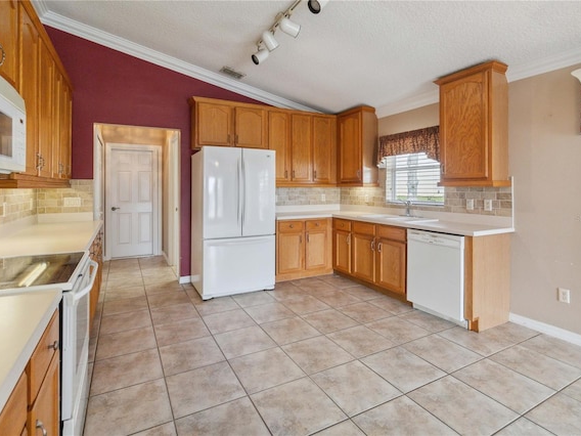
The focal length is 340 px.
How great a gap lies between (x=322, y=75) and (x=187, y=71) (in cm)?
169

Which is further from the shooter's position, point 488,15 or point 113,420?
point 488,15

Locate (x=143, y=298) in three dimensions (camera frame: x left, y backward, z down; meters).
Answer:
(1.65, -3.76, 0.90)

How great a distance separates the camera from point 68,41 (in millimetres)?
3579

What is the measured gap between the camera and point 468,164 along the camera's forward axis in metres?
3.10

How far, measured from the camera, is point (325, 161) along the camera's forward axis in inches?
193

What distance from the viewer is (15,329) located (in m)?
1.00

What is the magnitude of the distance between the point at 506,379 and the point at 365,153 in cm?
306

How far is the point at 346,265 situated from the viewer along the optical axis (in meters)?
4.44

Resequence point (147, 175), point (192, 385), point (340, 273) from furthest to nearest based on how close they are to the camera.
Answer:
point (147, 175) → point (340, 273) → point (192, 385)

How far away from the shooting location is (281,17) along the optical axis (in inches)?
111

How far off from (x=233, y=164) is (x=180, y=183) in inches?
36.1

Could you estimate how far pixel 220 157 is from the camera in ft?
12.2

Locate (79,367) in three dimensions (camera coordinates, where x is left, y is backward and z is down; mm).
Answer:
(1099, -1735, 778)

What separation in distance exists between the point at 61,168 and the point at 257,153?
6.33ft

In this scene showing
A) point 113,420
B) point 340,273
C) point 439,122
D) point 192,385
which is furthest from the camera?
point 340,273

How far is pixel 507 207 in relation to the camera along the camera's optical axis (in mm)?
3124

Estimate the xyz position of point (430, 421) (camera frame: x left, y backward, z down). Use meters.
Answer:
(-0.74, -1.81, 1.08)

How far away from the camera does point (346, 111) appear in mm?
4824

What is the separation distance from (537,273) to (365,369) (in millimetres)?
1838

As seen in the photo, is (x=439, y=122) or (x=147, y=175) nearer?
(x=439, y=122)

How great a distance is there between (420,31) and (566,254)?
7.03 feet

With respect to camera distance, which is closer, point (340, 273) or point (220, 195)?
point (220, 195)
